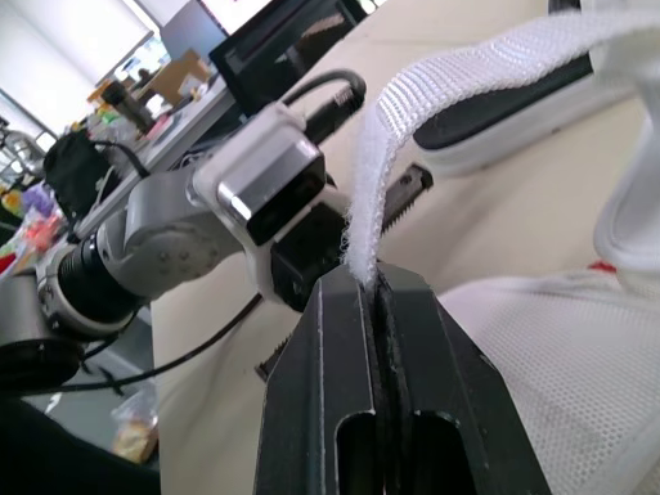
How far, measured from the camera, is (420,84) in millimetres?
86

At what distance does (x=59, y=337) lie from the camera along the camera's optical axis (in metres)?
0.325

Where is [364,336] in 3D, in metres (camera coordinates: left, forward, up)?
(-0.005, 0.070, -0.012)

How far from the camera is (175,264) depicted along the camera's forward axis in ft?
0.973

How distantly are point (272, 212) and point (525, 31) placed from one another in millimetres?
135

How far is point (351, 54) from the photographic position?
0.634 m

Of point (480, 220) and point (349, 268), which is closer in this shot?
point (349, 268)

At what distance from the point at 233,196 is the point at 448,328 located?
0.138 m

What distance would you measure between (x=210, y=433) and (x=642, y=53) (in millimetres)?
298

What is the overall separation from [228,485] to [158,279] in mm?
125

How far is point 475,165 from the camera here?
1.015 feet

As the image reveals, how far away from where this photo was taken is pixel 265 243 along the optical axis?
230 mm

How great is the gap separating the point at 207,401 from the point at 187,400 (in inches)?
1.05

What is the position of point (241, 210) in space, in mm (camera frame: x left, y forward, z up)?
(35, 197, 14)

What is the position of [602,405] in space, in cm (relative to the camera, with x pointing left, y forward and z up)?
(-6.8, 12.4, -3.9)

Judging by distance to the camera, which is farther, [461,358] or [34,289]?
[34,289]

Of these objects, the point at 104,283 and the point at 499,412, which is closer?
the point at 499,412

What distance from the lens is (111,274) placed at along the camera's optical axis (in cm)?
30.1

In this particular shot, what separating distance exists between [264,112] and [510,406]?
6.29 inches

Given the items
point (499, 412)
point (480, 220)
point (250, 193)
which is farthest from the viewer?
point (480, 220)

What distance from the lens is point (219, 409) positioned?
32.0 centimetres

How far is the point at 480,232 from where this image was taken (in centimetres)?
27.4

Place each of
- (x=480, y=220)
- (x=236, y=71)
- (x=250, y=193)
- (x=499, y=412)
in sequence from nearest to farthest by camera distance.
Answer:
(x=499, y=412), (x=250, y=193), (x=480, y=220), (x=236, y=71)
